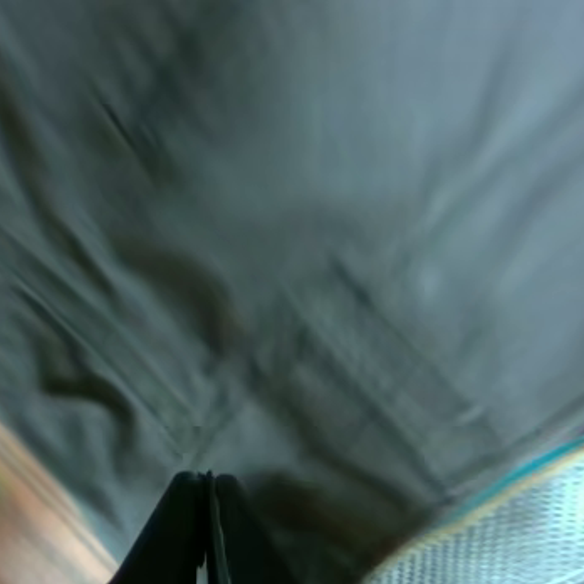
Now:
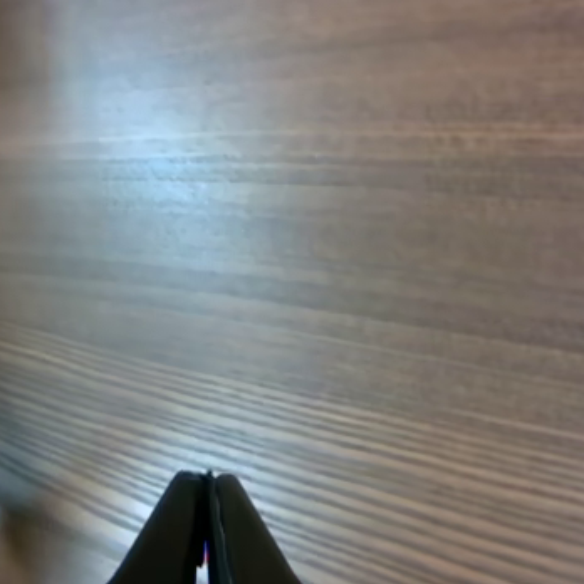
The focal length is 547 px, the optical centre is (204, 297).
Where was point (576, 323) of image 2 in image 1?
out of view
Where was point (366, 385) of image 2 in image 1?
out of view
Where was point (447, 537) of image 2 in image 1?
out of view
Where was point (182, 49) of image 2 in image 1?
out of view
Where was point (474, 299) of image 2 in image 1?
out of view
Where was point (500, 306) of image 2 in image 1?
out of view
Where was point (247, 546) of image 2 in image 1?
on the gripper
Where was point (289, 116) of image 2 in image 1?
out of view
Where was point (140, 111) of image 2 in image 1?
out of view
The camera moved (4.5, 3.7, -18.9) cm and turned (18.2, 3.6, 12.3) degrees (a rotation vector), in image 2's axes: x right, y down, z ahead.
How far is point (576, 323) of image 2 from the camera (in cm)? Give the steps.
Same point in image 1: out of view, so can't triangulate
Depth by eye ≈ 23.2 cm
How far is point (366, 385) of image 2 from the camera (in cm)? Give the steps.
Same point in image 1: out of view, so can't triangulate
Depth by eye ≈ 27.7 cm
